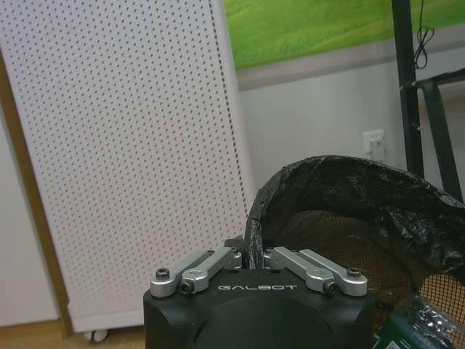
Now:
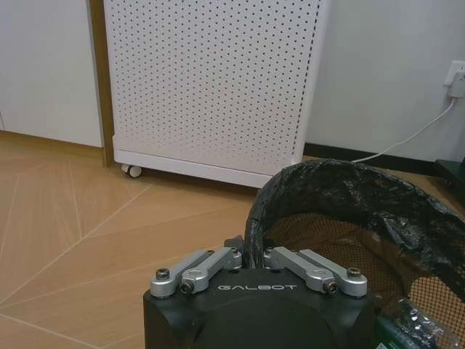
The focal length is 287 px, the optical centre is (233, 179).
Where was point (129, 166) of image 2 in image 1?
[92, 332]
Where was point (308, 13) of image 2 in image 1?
[227, 145]
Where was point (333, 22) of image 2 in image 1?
[255, 127]
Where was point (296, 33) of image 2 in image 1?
[222, 162]
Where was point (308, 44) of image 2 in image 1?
[236, 169]
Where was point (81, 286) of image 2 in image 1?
out of view
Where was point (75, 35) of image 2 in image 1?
[12, 213]
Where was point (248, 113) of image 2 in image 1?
[201, 242]
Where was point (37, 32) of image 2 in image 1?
out of view
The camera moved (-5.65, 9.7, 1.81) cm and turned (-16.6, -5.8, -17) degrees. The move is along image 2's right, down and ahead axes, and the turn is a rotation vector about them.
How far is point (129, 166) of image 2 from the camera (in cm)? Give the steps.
In image 1: (92, 332)
Lens distortion: small
Corrected for the turn = (92, 332) rotated by (16.6, 5.8, 17) degrees = (114, 197)
Shift in y = 197 - 166 = 31 px
Pixels from centre = 197 - 179 = 18 px
Depth = (focal length · move down - pixels from centre · move ahead) / shift = (287 · 9.7 - 18 · 1.81) / 31 = (2783.9 - 32.58) / 31 = 2751.32 / 31 = 88.8 cm
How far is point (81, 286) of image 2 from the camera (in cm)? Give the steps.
In image 1: out of view, so can't triangulate
Estimated depth ≈ 50.0 cm
